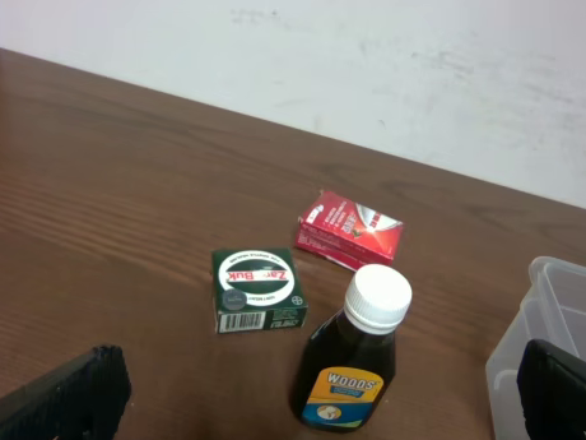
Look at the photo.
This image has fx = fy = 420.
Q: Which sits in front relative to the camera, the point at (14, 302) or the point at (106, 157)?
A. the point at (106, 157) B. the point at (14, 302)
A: B
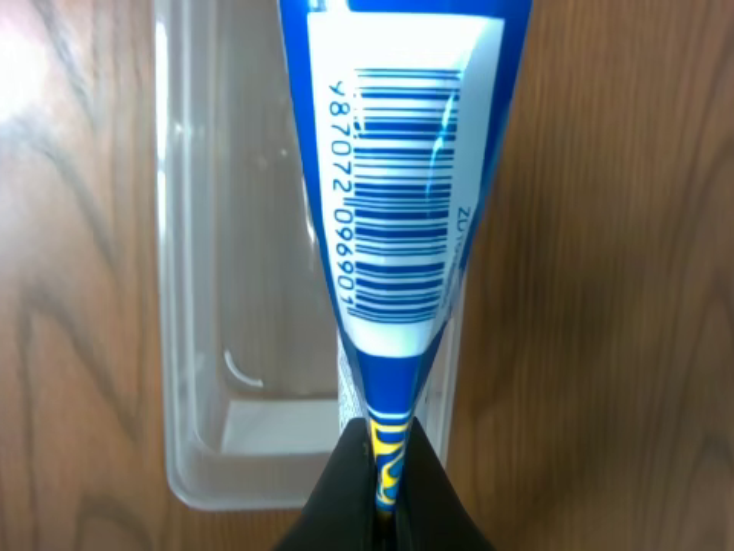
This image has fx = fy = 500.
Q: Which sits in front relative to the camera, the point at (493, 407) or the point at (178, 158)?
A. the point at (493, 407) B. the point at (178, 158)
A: B
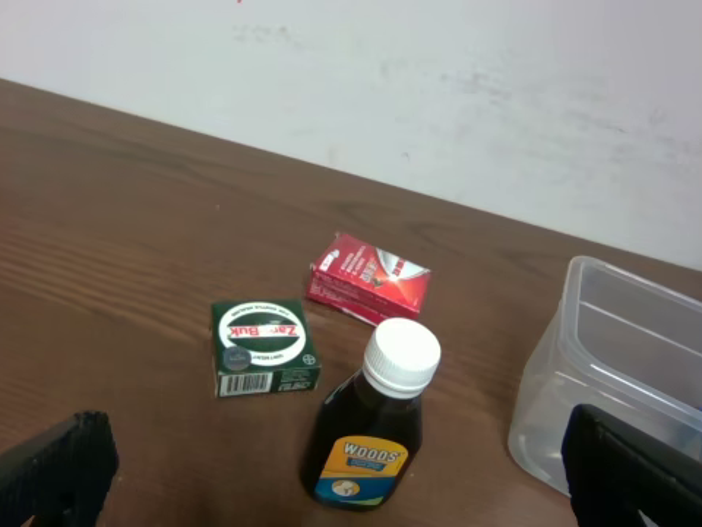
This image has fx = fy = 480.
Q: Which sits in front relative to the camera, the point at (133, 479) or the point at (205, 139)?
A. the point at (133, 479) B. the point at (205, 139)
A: A
